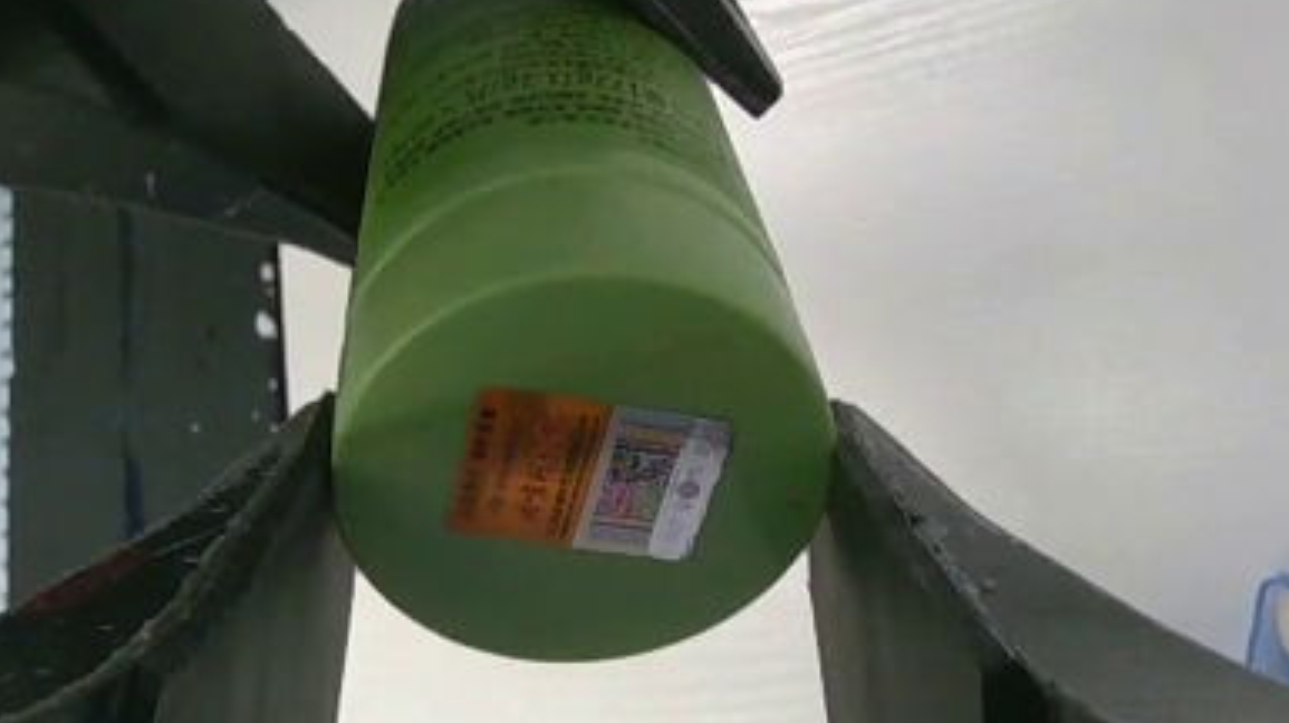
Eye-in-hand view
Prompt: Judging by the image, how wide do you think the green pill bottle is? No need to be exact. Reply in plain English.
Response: Just about 0.04 m.

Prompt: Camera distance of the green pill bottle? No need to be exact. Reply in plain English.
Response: Maybe 0.12 m.

